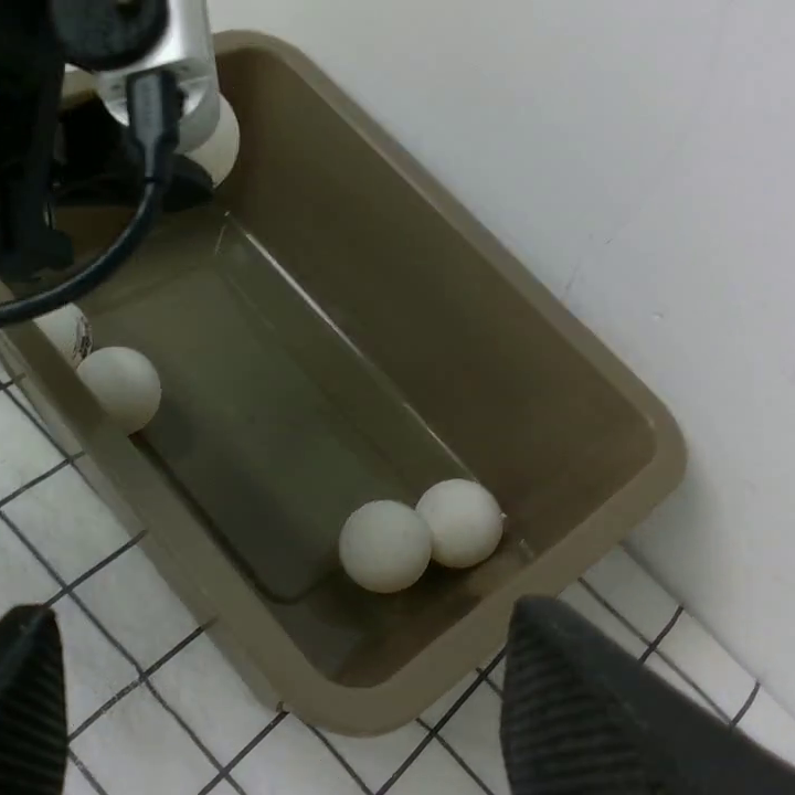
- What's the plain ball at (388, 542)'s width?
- Looks like 3.9 centimetres.
